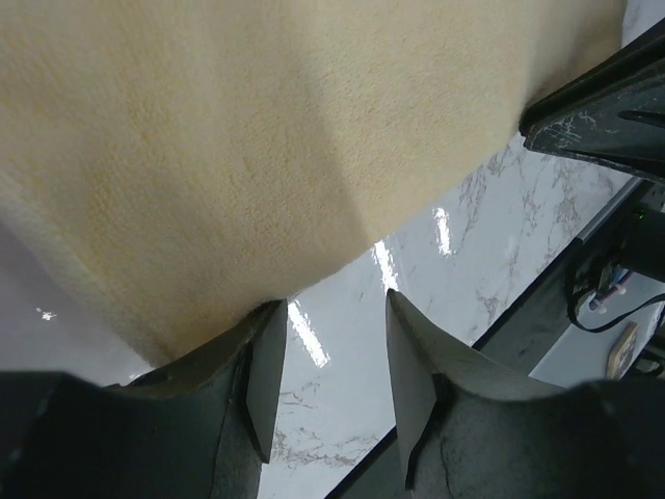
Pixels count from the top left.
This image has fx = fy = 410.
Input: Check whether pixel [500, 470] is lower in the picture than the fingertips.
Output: yes
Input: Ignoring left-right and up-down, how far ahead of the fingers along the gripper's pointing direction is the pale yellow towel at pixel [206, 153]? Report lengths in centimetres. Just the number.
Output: 1.3
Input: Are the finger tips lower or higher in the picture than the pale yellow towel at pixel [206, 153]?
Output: lower
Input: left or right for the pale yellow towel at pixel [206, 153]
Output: left
